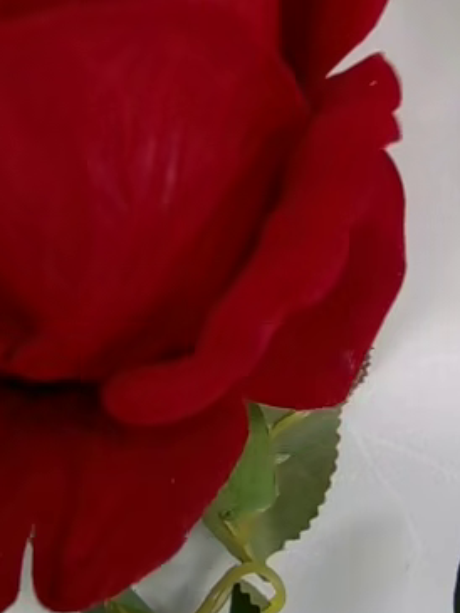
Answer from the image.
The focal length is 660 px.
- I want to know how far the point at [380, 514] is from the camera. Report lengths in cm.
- 14.0 centimeters.
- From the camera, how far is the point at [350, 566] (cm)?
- 14.3 centimeters.
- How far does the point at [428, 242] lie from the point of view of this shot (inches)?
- 4.8 inches.
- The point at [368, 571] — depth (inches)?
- 5.7 inches.
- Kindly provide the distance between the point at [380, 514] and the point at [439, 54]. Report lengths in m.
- 0.088 meters.
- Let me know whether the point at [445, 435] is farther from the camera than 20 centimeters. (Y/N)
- N.
